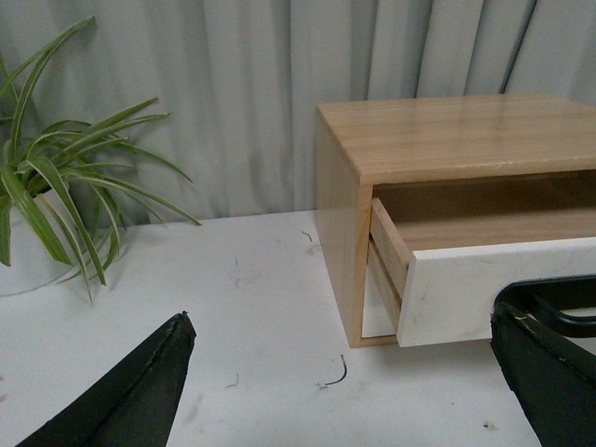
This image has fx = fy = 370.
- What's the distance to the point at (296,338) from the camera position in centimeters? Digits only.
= 42.4
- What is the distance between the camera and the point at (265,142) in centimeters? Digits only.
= 59.4
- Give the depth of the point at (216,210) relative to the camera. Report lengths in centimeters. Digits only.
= 65.1
